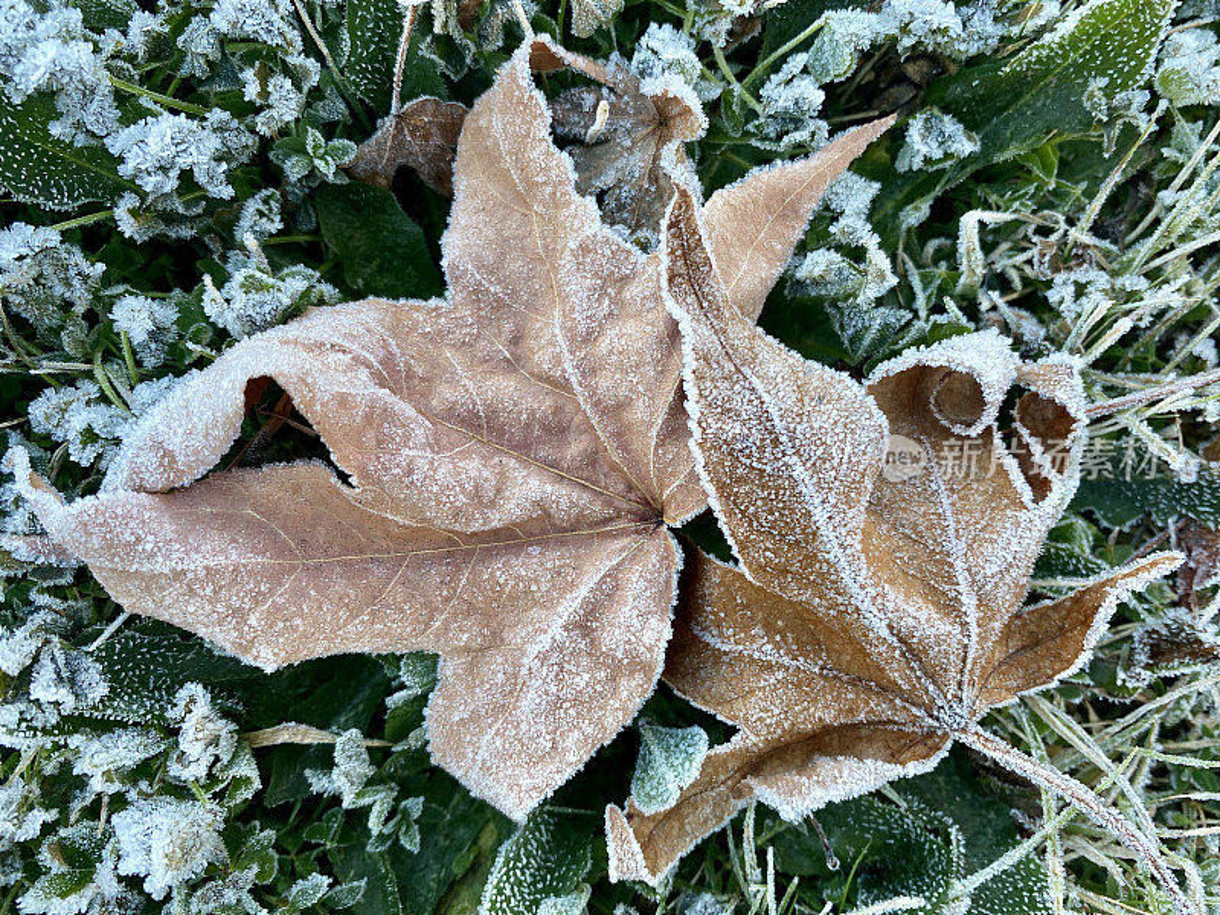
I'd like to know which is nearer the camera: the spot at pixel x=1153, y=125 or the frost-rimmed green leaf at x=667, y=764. The frost-rimmed green leaf at x=667, y=764 is the nearer one.
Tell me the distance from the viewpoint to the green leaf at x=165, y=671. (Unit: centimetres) Around 21.3 cm.
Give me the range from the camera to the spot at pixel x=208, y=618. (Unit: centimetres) Looks like 18.7 cm.
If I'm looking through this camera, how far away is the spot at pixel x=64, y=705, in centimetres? The spot at pixel x=64, y=705 sits about 21.0 cm away.
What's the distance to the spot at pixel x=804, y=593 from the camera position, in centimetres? The spot at pixel x=804, y=593 sits about 19.3 cm away.
